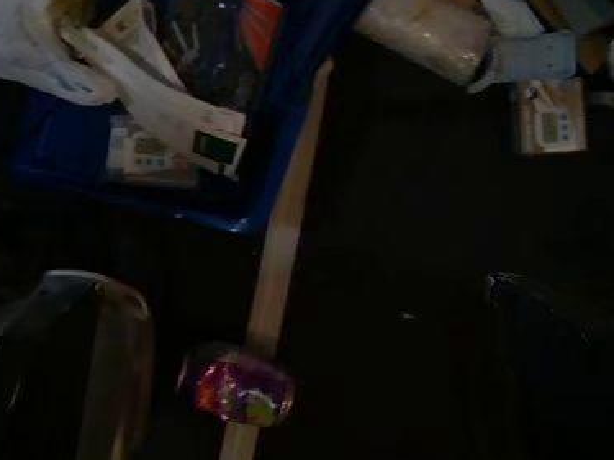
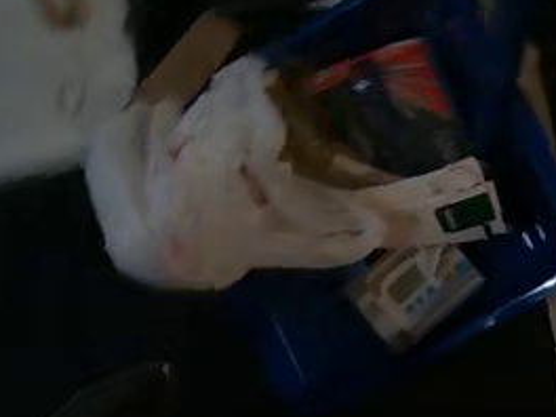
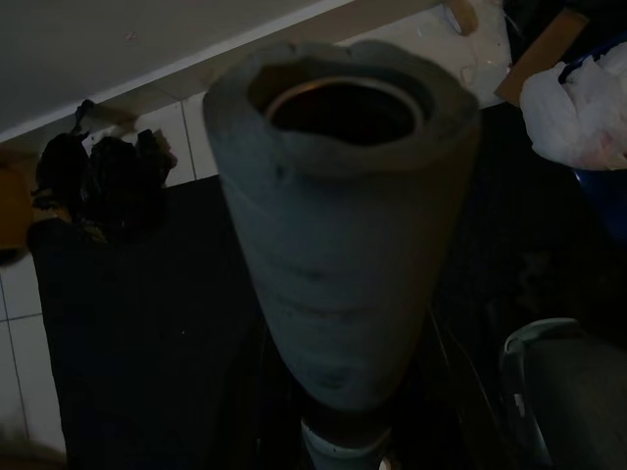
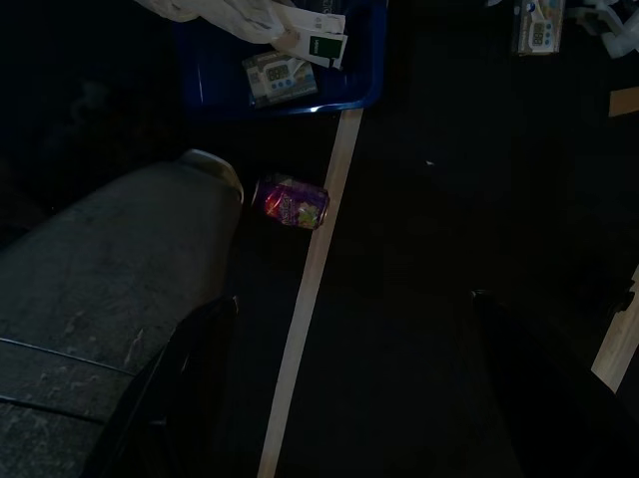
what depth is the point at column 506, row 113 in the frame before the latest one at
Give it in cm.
The point at column 506, row 113 in the frame before the latest one is at a depth of 62 cm.

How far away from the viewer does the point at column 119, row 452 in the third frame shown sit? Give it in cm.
Measured from the camera, the point at column 119, row 452 in the third frame shown is 85 cm away.

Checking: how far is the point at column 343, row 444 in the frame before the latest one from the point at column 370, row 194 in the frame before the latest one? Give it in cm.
The distance separating the point at column 343, row 444 in the frame before the latest one and the point at column 370, row 194 in the frame before the latest one is roughly 5 cm.

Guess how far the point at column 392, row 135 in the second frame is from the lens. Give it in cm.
Looking through the camera, the point at column 392, row 135 in the second frame is about 63 cm away.

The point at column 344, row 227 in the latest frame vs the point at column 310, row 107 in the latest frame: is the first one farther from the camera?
yes

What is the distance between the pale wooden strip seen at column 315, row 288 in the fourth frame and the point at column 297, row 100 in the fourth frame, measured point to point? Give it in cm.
The distance from the pale wooden strip seen at column 315, row 288 in the fourth frame to the point at column 297, row 100 in the fourth frame is 29 cm.

